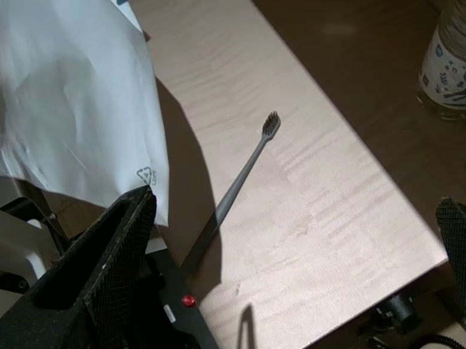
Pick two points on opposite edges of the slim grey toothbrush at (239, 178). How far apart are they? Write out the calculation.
Actual size ≈ 17.2 cm
Edges: (184, 274), (277, 114)
Apparent size = sqrt((277 - 184)^2 + (274 - 114)^2) = 185 px
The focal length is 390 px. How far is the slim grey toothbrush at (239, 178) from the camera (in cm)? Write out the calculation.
Distance = focal length * actual size / apparent size = 390 * 17.2 / 185 = 36.3 cm
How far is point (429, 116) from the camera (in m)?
0.367
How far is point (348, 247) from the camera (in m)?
0.337
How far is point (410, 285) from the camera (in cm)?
32.7
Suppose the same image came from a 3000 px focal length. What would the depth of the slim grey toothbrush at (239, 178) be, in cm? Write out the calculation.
Distance = focal length * actual size / apparent size = 3000 * 17.2 / 185 = 278.9 cm
